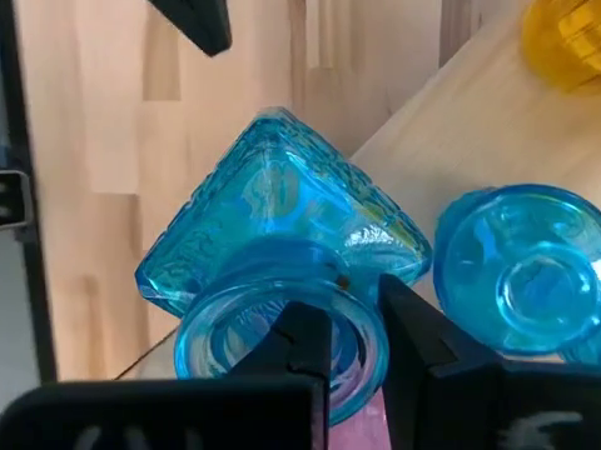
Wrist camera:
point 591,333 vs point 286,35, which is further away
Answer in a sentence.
Point 286,35 is deeper.
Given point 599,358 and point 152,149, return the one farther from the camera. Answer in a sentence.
Point 152,149 is further away.
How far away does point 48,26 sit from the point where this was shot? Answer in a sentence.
I'd say 313 millimetres.
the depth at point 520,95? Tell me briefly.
Around 212 millimetres.
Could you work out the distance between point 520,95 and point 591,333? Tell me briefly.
About 128 millimetres apart.
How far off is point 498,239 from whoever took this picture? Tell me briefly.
Around 149 millimetres.
